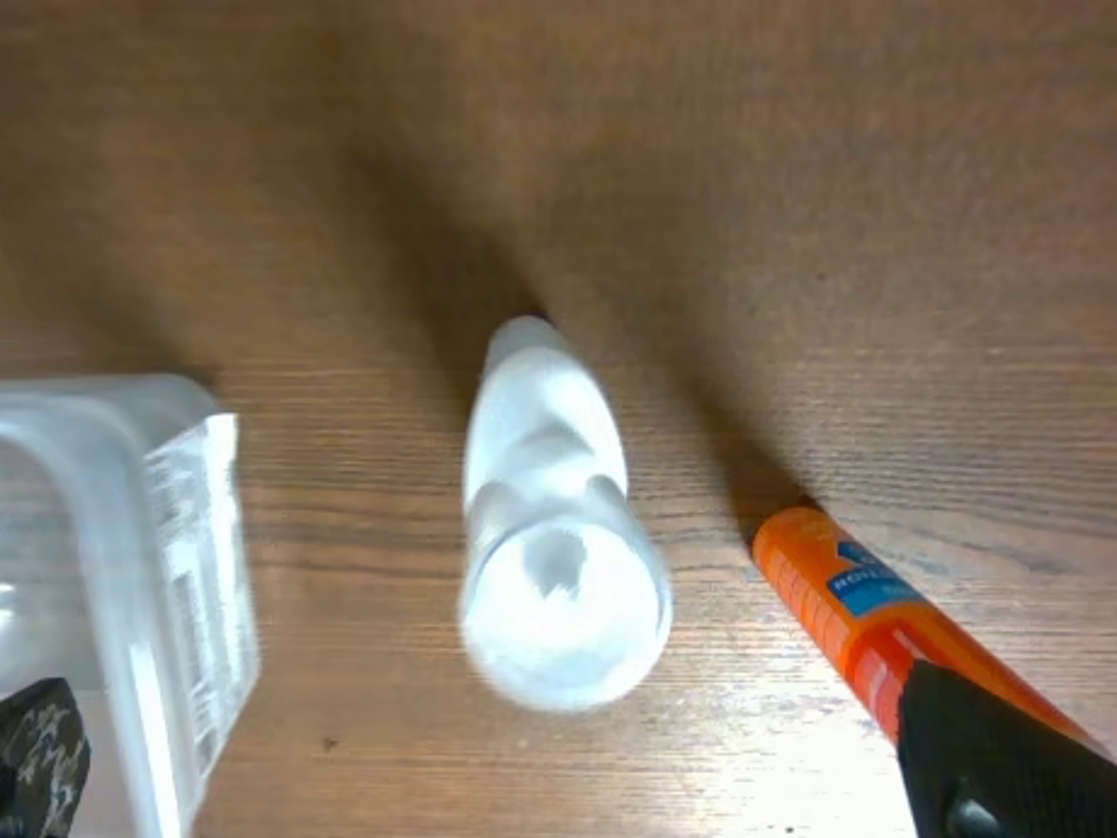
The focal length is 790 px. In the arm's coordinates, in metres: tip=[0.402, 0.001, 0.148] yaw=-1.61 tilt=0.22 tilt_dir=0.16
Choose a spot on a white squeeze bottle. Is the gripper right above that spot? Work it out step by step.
White squeeze bottle: pixel (566, 593)
Where the gripper would land: (469, 591)
Offset right in the image ≈ 0.017 m
Offset up in the image ≈ 0.001 m
Image right, in the arm's axes = (cos(yaw), sin(yaw)) = (cos(-1.61), sin(-1.61)) = (-0.039, -0.999)
Image up, in the arm's axes = (-sin(yaw), cos(yaw)) = (0.999, -0.039)
Move = offset right × image right + offset up × image up = 0.017 × (-0.039, -0.999) + 0.001 × (0.999, -0.039) = (0.000, -0.017) m
Target = tip + move = (0.402, 0.001) + (0.000, -0.017) = (0.402, -0.016) m
Length of the move = √(0.000² + (-0.017)²) = 0.017 m
Lined up (within 0.02 m)? 0.017 < 0.02, so yes
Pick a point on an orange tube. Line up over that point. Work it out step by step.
Orange tube: pixel (872, 623)
Where the gripper would land: (469, 591)
Offset right in the image ≈ 0.092 m
Offset up in the image ≈ -0.025 m
Image right, in the arm's axes = (cos(yaw), sin(yaw)) = (cos(-1.61), sin(-1.61)) = (-0.039, -0.999)
Image up, in the arm's axes = (-sin(yaw), cos(yaw)) = (0.999, -0.039)
Move = offset right × image right + offset up × image up = 0.092 × (-0.039, -0.999) + (-0.025) × (0.999, -0.039) = (-0.029, -0.091) m
Target = tip + move = (0.402, 0.001) + (-0.029, -0.091) = (0.373, -0.090) m
Length of the move = √((-0.029)² + (-0.091)²) = 0.096 m
Lined up already (within 0.02 m)? 0.096 ≥ 0.02, so no
